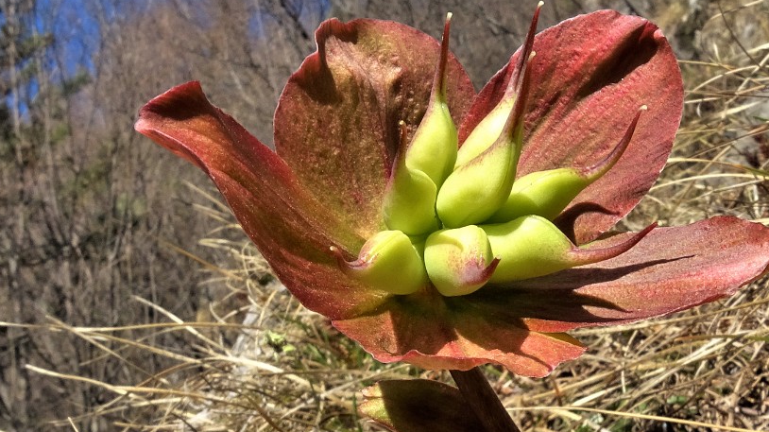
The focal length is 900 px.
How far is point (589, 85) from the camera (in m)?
0.106
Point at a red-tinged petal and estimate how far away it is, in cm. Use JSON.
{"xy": [649, 275], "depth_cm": 9.5}
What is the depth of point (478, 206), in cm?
9.6
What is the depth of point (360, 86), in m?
0.105
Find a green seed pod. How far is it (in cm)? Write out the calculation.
Location: (487, 169)
Endpoints: (454, 228), (533, 56)
Size in the image = √((533 − 454)² + (228 − 56)²) = 189 px
Actual size ≈ 2.0 cm
Depth = focal length × actual size / size in the image = 900 × 2.0 / 189 = 9.5 cm
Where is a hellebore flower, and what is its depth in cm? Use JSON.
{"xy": [469, 190], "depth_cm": 9.5}
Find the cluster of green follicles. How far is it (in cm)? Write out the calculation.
Location: (471, 202)
Endpoints: (392, 292), (535, 11)
Size in the image = √((535 − 392)² + (292 − 11)²) = 315 px
Actual size ≈ 3.3 cm
Depth = focal length × actual size / size in the image = 900 × 3.3 / 315 = 9.4 cm
